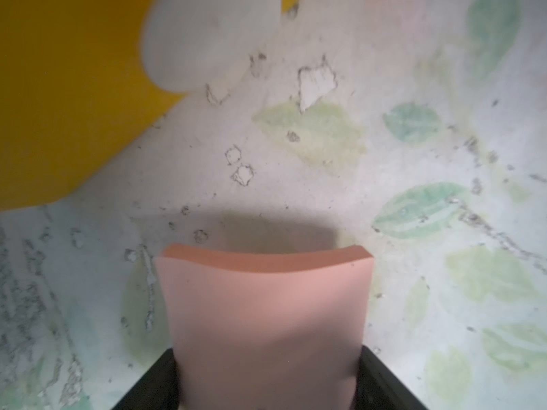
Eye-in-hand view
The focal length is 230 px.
Between the surface at column 417, row 249 and the surface at column 186, row 368, what's the distance? Reply in plain English.
I get 0.098m.
Roughly how far is the surface at column 491, row 49 from the surface at column 523, row 205 in the actual scene? Reply in plain English.
Best guess: 0.055m.
what depth is the surface at column 491, row 49 at
Reply in plain English.
Roughly 0.086m from the viewpoint.
Find out if the surface at column 235, row 88 is farther than 0.05m from the camera
yes
the depth at the surface at column 417, row 249? Reply in plain English.
Somewhere near 0.096m.
i need the depth for the surface at column 533, row 380
Reply in plain English.
Somewhere near 0.102m.
I need to know: is the surface at column 186, row 368 over 0.03m from the camera?
yes
